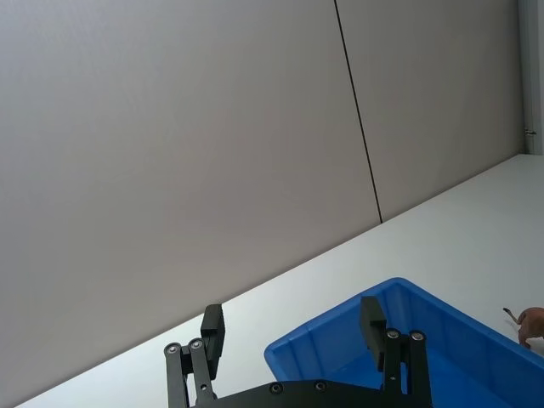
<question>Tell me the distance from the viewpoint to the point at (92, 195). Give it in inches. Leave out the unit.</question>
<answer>18.6</answer>
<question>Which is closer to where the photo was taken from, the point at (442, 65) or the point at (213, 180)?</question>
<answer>point at (213, 180)</answer>
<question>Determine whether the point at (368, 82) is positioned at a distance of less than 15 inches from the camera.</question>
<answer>No.</answer>
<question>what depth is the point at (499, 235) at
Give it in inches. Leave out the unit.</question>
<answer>20.5</answer>
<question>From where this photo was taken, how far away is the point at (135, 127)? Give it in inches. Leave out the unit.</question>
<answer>18.9</answer>
